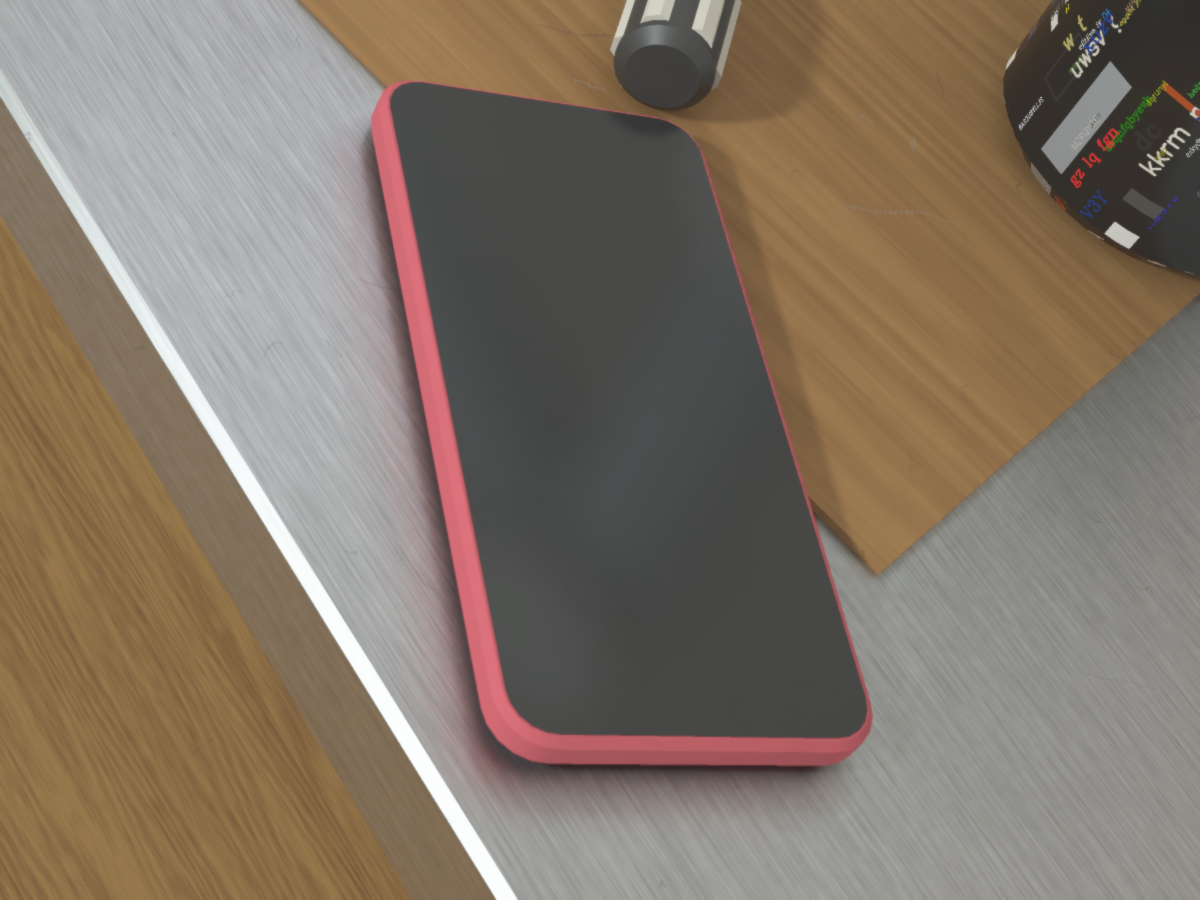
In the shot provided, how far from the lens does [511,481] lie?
38.8cm

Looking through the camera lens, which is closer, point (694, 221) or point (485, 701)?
point (485, 701)

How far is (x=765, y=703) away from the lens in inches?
14.99

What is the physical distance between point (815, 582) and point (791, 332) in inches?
2.85

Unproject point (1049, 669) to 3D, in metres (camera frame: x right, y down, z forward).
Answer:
(0.091, 0.044, 0.429)

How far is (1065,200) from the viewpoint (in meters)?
0.513

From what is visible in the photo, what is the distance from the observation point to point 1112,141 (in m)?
0.499

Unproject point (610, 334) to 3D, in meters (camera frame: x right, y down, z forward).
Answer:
(0.002, -0.023, 0.421)

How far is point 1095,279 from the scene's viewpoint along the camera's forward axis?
51.0 centimetres

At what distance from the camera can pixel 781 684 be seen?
1.263 feet

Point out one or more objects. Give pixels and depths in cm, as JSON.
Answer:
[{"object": "phone", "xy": [609, 441], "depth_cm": 40.4}]

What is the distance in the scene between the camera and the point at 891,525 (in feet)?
1.419

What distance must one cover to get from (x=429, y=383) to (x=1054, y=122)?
192mm

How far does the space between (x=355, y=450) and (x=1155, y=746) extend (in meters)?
0.172

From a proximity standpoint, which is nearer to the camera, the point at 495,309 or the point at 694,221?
the point at 495,309

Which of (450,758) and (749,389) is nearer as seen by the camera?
(450,758)

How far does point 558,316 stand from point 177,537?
110.7 cm

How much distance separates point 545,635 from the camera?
0.370m
